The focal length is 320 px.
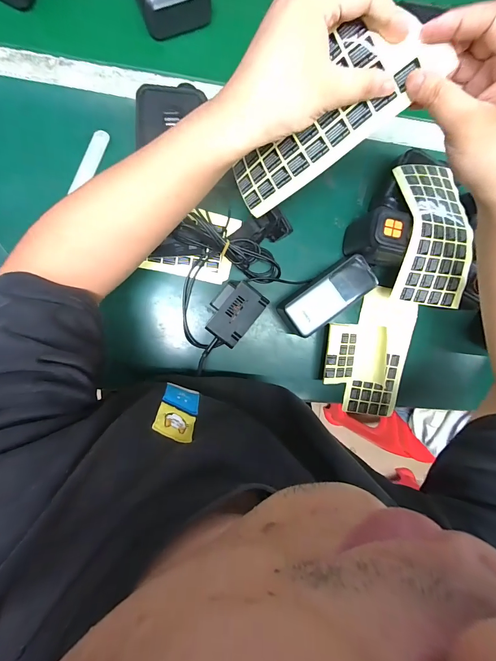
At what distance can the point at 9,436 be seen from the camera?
7.15 inches

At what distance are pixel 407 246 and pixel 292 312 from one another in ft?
0.526

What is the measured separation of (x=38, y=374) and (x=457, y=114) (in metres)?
0.347

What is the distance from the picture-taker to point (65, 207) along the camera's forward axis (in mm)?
266

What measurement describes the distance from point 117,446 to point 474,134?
0.333 meters

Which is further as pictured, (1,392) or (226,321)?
(226,321)

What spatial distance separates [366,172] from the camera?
1.504ft

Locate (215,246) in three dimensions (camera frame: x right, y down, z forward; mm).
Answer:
(-42, -110, 411)

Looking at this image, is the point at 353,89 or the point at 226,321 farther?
the point at 226,321

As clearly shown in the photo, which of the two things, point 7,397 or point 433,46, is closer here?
point 7,397

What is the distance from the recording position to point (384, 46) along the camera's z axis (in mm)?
232

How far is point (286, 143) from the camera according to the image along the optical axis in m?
0.285

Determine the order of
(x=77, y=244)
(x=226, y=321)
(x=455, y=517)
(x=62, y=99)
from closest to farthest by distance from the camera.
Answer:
(x=455, y=517) → (x=77, y=244) → (x=226, y=321) → (x=62, y=99)

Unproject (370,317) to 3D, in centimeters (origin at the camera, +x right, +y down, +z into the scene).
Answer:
(18.4, -2.0, 47.7)

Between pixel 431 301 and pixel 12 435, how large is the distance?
447 mm

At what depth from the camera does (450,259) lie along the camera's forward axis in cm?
39.0

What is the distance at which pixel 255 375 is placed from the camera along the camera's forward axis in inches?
18.46

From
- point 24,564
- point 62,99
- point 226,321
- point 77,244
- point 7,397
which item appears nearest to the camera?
point 24,564

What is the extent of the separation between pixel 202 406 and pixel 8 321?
0.183m

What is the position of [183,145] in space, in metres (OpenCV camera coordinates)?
(-0.049, -0.141, 0.240)

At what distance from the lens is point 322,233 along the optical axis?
48.2 centimetres

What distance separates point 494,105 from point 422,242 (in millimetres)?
178

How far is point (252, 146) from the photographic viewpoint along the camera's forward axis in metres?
0.242
